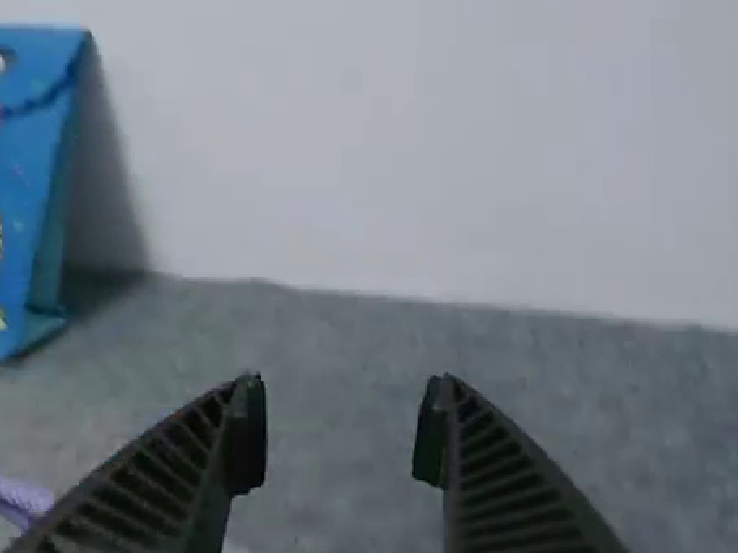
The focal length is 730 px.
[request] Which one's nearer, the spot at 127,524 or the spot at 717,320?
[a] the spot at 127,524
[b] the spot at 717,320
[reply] a
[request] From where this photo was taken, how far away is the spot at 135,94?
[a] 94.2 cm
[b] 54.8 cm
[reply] b
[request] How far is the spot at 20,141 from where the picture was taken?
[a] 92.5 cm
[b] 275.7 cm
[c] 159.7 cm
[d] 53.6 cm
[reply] d
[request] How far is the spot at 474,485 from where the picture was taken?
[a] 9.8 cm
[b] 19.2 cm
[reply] a
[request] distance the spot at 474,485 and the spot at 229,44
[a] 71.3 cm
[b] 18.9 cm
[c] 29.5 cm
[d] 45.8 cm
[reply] d
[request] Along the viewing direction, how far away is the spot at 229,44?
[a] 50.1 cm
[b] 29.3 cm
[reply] a
